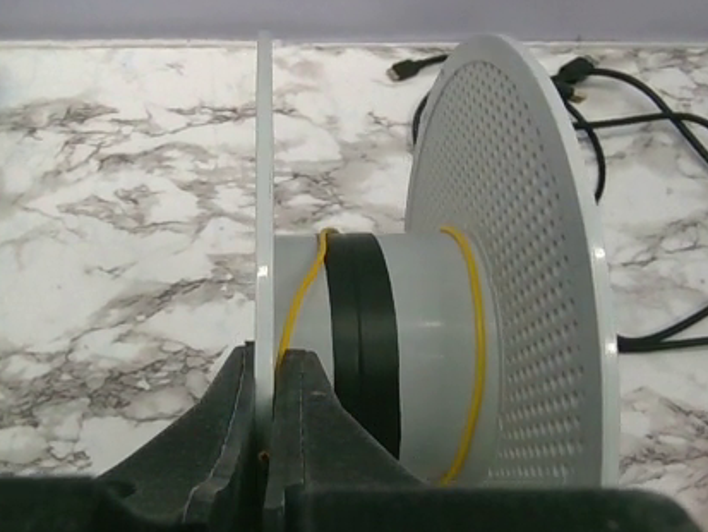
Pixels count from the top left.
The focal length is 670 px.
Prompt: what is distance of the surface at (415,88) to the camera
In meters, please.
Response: It's roughly 0.589 meters from the lens.

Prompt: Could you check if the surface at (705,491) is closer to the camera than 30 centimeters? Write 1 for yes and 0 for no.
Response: 0

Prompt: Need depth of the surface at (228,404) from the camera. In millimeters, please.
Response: The surface at (228,404) sits about 105 millimeters away.

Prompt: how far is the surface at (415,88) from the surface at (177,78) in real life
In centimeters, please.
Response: Roughly 20.3 centimeters.

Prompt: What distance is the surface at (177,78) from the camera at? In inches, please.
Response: About 21.9 inches.

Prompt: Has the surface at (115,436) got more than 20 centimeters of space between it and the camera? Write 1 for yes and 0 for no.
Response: 1

